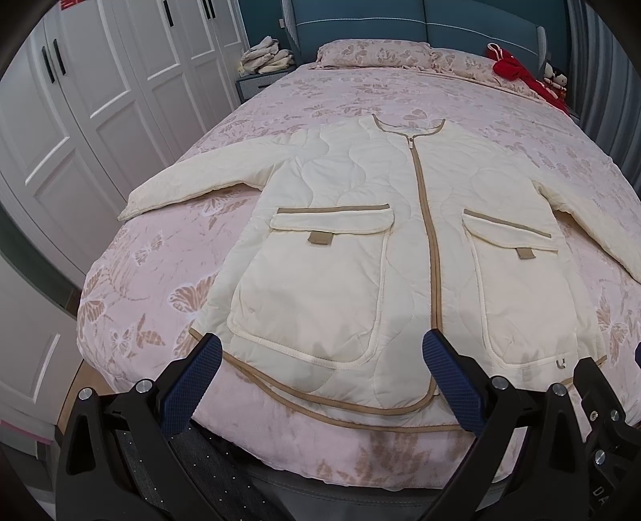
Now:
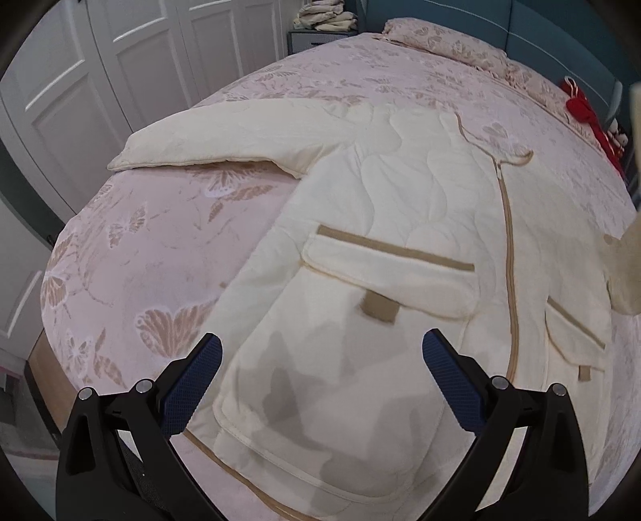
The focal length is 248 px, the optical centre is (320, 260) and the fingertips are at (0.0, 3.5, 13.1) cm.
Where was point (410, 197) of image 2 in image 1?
[336, 178]
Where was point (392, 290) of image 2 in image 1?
[328, 228]
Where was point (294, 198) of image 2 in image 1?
[260, 199]
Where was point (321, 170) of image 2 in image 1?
[275, 180]
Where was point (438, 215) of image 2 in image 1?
[358, 183]
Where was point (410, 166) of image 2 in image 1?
[335, 160]
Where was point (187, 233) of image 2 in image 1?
[196, 239]
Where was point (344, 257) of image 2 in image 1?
[296, 220]
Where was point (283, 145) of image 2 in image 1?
[248, 171]
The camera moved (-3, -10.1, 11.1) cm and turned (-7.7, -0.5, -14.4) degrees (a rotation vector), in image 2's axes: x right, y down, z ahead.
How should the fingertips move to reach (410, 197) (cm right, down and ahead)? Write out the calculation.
Same point in image 1: (336, 178)
Lens distortion: small
With the camera's turn undone = (336, 178) rotated by (7.7, 0.5, 14.4) degrees = (364, 147)
Disparity in y = 147 - 197 = -50 px
Pixels from centre = 147 - 260 = -113 px
Depth = (focal length * move down - pixels from centre * move ahead) / disparity = (248 * (-10.1) - (-113) * 11.1) / (-50) = (-2504.8 - (-1254.3)) / (-50) = -1250.5 / (-50) = 25.0 cm
Right of the camera ~ 9.8 cm
Down from the camera ~ -6.9 cm
Offset = (right, down, depth) - fingertips = (9.8, -6.9, 25.0) - (0.0, 3.5, 13.1) = (9.8, -10.4, 11.9) cm
Between the fingers? no
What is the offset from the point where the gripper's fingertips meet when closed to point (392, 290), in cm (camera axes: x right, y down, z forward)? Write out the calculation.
Same point in image 1: (328, 228)
Lens distortion: small
With the camera's turn undone = (328, 228) rotated by (7.7, 0.5, 14.4) degrees = (343, 197)
Disparity in y = 197 - 290 = -93 px
Pixels from centre = 197 - 260 = -63 px
Depth = (focal length * move down - pixels from centre * move ahead) / disparity = (248 * (-10.1) - (-63) * 11.1) / (-93) = (-2504.8 - (-699.3)) / (-93) = -1805.5 / (-93) = 19.4 cm
Right of the camera ~ 5.8 cm
Down from the camera ~ 2.4 cm
Offset = (right, down, depth) - fingertips = (5.8, 2.4, 19.4) - (0.0, 3.5, 13.1) = (5.8, -1.1, 6.3) cm
Between the fingers? no
